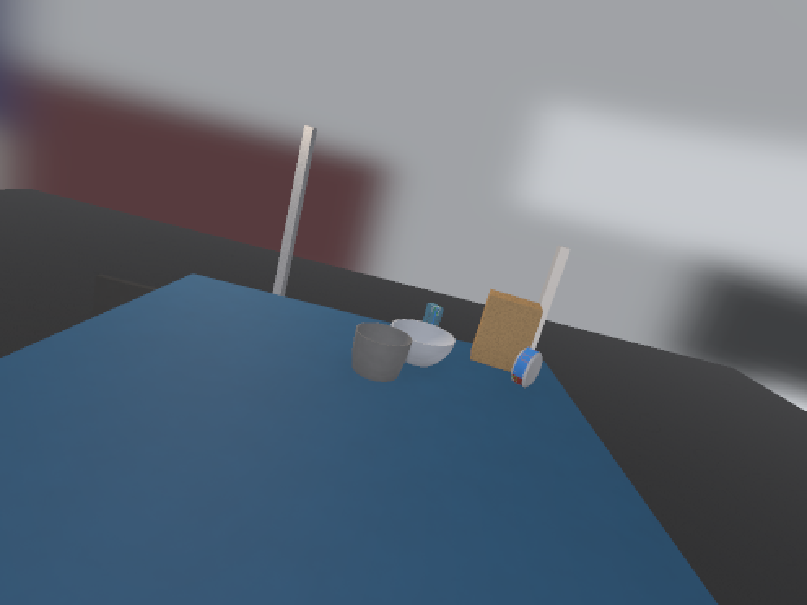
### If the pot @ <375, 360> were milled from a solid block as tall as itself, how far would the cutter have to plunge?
7.3 centimeters.

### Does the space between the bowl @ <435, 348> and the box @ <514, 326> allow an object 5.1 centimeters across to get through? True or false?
True.

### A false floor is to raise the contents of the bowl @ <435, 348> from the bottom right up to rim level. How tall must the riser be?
6.2 centimeters.

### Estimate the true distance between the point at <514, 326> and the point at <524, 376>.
12.9 centimeters.

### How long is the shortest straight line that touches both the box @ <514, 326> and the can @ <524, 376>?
1.2 centimeters.

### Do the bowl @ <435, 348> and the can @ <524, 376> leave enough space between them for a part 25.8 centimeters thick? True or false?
False.

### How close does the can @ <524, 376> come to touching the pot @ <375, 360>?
24.9 centimeters.

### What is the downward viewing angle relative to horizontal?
16 degrees.

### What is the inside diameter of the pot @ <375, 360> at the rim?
10.8 centimeters.

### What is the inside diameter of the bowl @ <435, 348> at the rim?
13.7 centimeters.

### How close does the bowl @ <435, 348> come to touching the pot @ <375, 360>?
1.1 centimeters.

